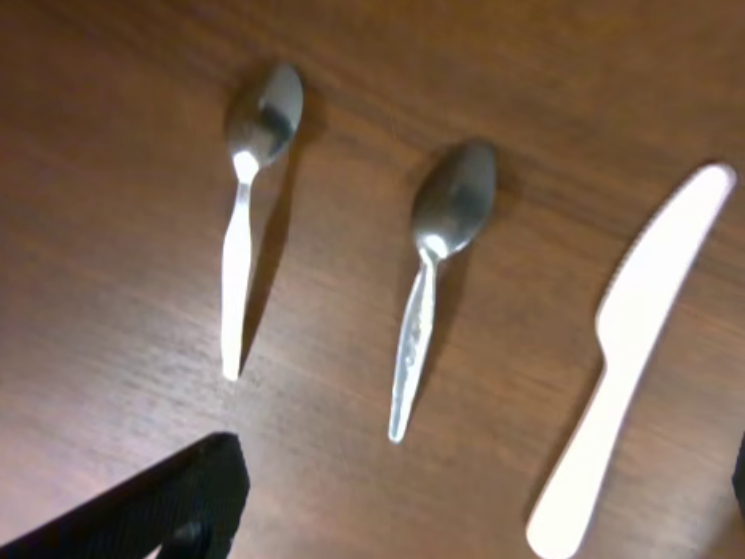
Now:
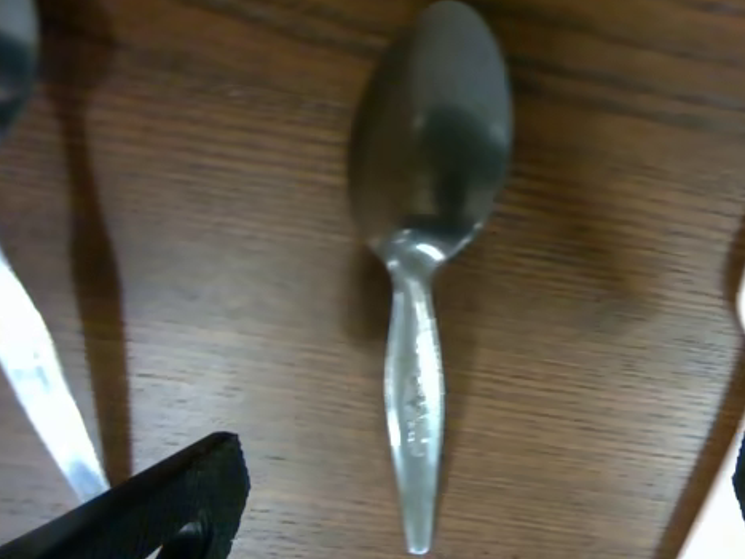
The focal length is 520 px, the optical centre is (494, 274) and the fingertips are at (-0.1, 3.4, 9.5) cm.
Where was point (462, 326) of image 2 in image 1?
[451, 301]
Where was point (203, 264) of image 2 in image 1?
[330, 236]
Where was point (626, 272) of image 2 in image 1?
[541, 292]
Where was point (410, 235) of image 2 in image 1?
[433, 239]
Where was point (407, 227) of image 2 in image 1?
[432, 235]
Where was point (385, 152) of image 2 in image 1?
[434, 200]
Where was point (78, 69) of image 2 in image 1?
[306, 135]
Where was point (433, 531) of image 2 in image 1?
[406, 427]
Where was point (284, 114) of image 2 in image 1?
[391, 174]
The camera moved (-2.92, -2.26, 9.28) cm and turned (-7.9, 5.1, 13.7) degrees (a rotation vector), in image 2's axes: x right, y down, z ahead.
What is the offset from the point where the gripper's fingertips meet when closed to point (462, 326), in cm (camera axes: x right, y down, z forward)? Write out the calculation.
Same point in image 1: (451, 301)
Lens distortion: small
Without the rotation = (451, 301) rotated by (7.9, -5.1, -13.7) degrees = (403, 245)
Parallax in y = 245 - 326 = -81 px
Pixels from centre = 245 - 274 = -29 px
Depth = (focal length * move down - pixels from centre * move ahead) / parallax = (520 * (-2.26) - (-29) * 9.28) / (-81) = (-1175.2 - (-269.12)) / (-81) = -906.08 / (-81) = 11.2 cm
Right of the camera = (x - centre x) * depth / focal length = (462 - 494) * 11.2 / 520 = -0.7 cm
Down from the camera = (y - centre y) * depth / focal length = (326 - 274) * 11.2 / 520 = 1.1 cm
From the fingertips = (right, down, depth) - fingertips = (-0.7, 1.1, 11.2) - (-0.1, 3.4, 9.5) = (-0.6, -2.3, 1.7) cm
Between the fingers? no
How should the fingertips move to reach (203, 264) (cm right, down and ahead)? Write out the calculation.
Same point in image 1: (330, 236)
Lens distortion: small
Without the rotation = (330, 236) rotated by (7.9, -5.1, -13.7) degrees = (262, 209)
Parallax in x = 262 - 203 = 59 px
Pixels from centre = 262 - 494 = -232 px
Depth = (focal length * move right - pixels from centre * move ahead) / parallax = (520 * (-2.92) - (-232) * 9.28) / 59 = (-1518.4 - (-2152.96)) / 59 = 634.56 / 59 = 10.8 cm
Right of the camera = (x - centre x) * depth / focal length = (203 - 494) * 10.8 / 520 = -6.0 cm
Down from the camera = (y - centre y) * depth / focal length = (264 - 274) * 10.8 / 520 = -0.2 cm
From the fingertips = (right, down, depth) - fingertips = (-6.0, -0.2, 10.8) - (-0.1, 3.4, 9.5) = (-5.9, -3.6, 1.3) cm
Between the fingers? no
